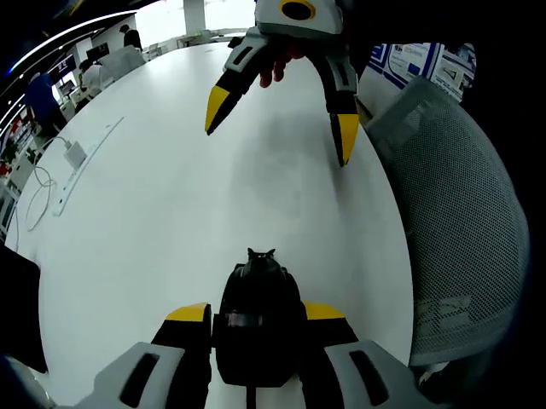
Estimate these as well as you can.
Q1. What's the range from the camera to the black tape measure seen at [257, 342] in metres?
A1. 0.067 m

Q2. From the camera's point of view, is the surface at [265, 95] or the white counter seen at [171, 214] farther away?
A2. the surface at [265, 95]

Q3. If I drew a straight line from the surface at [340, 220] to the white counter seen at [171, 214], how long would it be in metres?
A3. 0.198 m

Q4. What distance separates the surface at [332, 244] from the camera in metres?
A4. 0.185 m

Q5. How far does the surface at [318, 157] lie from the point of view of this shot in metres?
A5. 0.247 m

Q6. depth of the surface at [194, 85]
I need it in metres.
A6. 0.385 m

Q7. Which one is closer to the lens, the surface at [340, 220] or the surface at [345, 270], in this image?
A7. the surface at [345, 270]

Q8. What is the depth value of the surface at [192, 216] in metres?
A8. 0.192 m

